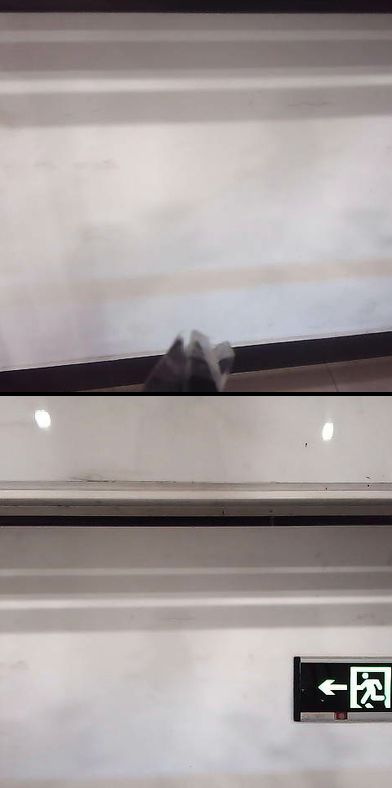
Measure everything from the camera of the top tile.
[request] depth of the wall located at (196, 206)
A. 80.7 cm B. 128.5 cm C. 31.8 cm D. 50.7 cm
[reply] A. 80.7 cm
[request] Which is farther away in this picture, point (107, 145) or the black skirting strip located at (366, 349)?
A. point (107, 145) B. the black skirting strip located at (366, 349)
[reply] B. the black skirting strip located at (366, 349)
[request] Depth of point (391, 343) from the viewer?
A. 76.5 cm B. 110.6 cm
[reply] B. 110.6 cm
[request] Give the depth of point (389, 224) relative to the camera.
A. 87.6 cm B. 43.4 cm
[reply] A. 87.6 cm
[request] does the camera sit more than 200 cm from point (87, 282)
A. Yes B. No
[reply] B. No
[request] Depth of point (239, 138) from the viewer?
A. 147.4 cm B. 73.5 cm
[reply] B. 73.5 cm
